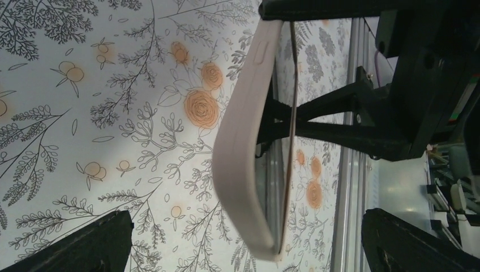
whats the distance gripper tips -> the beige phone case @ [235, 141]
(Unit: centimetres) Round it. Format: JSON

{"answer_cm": 4}

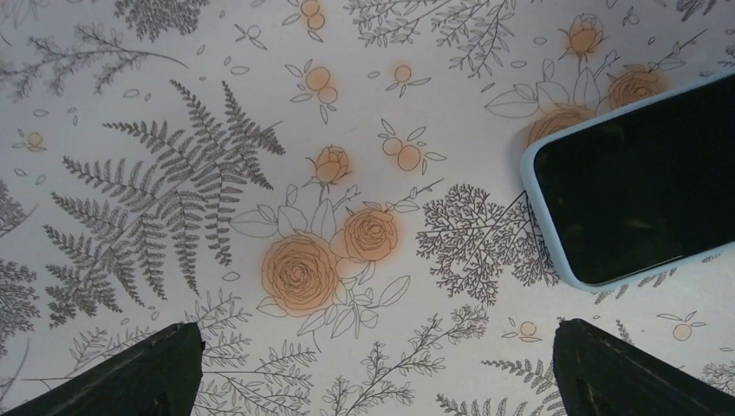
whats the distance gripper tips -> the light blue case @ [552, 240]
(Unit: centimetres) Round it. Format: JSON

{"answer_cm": 12}

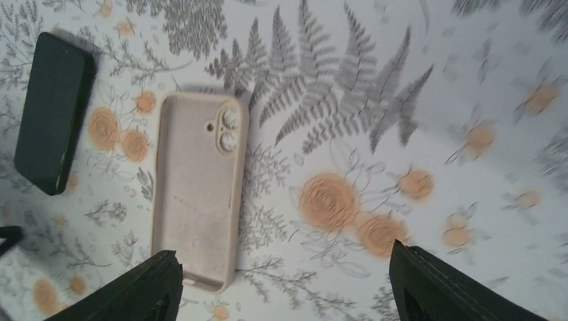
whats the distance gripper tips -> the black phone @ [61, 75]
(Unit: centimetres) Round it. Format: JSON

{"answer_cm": 29}

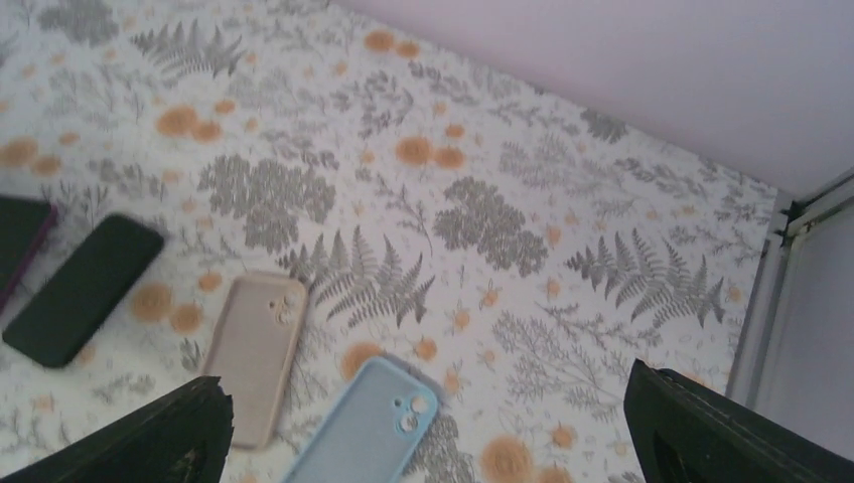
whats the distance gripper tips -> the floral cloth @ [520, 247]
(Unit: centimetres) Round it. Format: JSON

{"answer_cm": 36}

